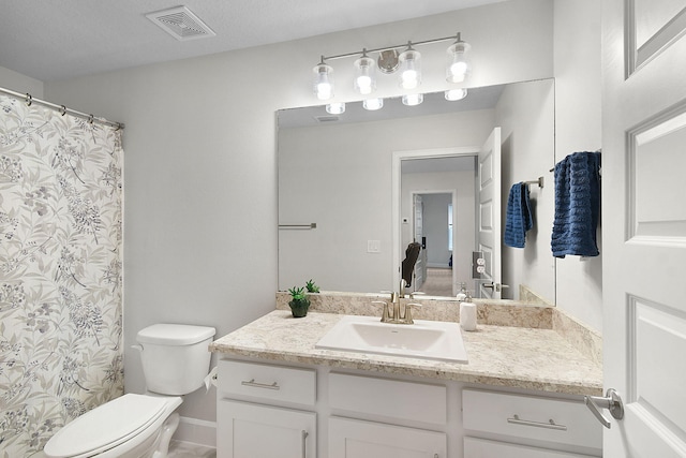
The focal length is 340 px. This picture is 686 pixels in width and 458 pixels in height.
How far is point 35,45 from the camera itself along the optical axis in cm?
197

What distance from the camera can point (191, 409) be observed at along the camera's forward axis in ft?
7.10

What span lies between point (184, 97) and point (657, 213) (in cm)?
235

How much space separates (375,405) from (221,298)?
49.5 inches

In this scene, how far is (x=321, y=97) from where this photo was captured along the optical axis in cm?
184

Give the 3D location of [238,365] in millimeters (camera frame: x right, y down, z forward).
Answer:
(-427, 557, 1385)

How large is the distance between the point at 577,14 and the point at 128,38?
222cm

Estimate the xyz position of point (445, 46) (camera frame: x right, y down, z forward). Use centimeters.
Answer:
(52, -92, 172)

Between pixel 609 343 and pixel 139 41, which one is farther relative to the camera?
pixel 139 41

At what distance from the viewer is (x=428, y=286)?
1765 millimetres

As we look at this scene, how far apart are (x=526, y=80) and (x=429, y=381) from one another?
143 cm

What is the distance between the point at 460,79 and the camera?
1644mm

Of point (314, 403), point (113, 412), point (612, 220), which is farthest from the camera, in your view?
point (113, 412)

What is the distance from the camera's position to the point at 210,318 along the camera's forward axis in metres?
2.12

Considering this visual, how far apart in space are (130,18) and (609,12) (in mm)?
2040

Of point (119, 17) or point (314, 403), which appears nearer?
point (314, 403)

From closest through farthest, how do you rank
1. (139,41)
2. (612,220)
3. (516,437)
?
(612,220) → (516,437) → (139,41)

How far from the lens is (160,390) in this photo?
196cm

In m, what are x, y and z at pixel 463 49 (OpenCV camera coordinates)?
(0.57, -0.85, 1.60)

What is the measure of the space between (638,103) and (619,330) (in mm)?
485

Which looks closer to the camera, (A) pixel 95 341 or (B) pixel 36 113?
(B) pixel 36 113

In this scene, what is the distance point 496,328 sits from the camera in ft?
5.16

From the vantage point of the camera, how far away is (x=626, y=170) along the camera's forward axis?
0.72 metres
